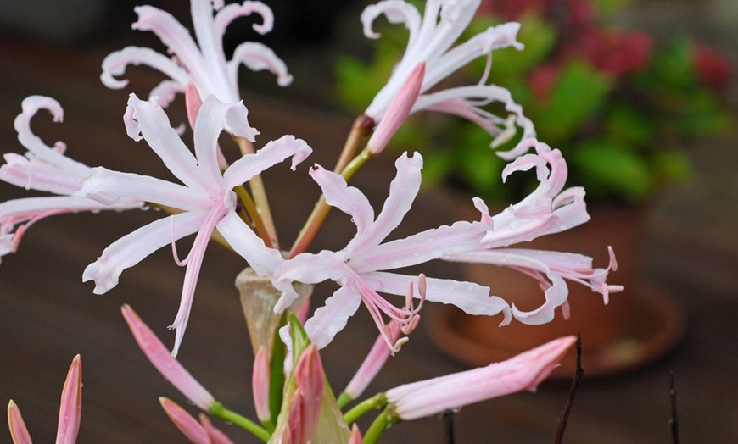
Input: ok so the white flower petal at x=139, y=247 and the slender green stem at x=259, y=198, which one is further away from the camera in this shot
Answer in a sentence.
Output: Between the white flower petal at x=139, y=247 and the slender green stem at x=259, y=198, the greater distance from the camera belongs to the slender green stem.
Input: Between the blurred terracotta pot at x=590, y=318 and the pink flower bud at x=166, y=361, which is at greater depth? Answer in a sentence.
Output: Between the blurred terracotta pot at x=590, y=318 and the pink flower bud at x=166, y=361, the greater distance from the camera belongs to the blurred terracotta pot.
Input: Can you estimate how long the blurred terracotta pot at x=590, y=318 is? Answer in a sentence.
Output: End to end, the blurred terracotta pot at x=590, y=318 spans about 17 cm.
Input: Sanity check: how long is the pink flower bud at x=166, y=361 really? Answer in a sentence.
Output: At full length, the pink flower bud at x=166, y=361 measures close to 4 cm.
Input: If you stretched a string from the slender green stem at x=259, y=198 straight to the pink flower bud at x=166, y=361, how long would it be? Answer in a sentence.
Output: The straight-line distance between the slender green stem at x=259, y=198 and the pink flower bud at x=166, y=361 is 6 cm.
